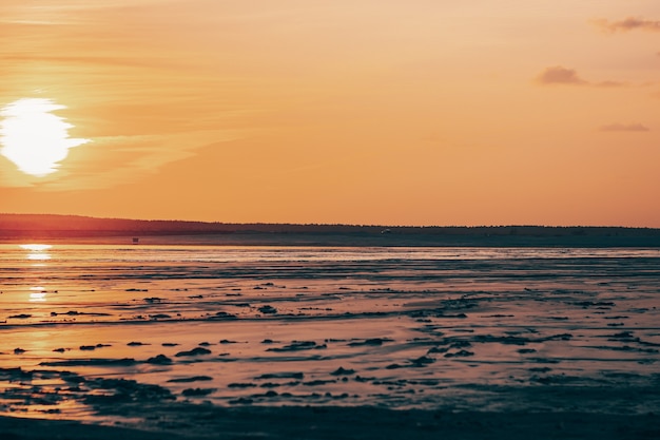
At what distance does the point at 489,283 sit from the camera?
46.2 metres

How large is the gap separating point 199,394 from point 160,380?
5.33ft

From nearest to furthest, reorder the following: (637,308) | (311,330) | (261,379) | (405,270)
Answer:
(261,379) < (311,330) < (637,308) < (405,270)

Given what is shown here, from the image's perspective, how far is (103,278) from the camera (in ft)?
160

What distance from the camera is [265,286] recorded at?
42688 millimetres

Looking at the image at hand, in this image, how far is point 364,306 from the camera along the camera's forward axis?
32812mm

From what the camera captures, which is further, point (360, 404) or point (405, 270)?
point (405, 270)

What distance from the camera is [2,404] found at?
599 inches

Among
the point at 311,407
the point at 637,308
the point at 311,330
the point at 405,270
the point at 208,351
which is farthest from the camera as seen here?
the point at 405,270

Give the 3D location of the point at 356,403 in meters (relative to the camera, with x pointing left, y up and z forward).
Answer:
(-0.42, -2.84, 15.41)

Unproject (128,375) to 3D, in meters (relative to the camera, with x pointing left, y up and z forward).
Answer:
(3.69, -2.83, 18.17)

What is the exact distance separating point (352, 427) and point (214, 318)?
1522 cm

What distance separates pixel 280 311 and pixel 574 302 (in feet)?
36.0

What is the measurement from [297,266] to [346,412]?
1890 inches

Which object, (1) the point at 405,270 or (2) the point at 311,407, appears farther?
(1) the point at 405,270

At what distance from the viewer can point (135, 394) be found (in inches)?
635

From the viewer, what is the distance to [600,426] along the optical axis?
1393 cm

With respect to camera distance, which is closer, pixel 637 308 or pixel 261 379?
pixel 261 379

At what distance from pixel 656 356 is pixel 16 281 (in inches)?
1306

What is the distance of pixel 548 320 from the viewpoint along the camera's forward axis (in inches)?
1117

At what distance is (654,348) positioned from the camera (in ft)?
72.4

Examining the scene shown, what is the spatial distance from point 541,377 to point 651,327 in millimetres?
9679

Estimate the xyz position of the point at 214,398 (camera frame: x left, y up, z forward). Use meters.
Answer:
(1.83, -2.83, 15.80)
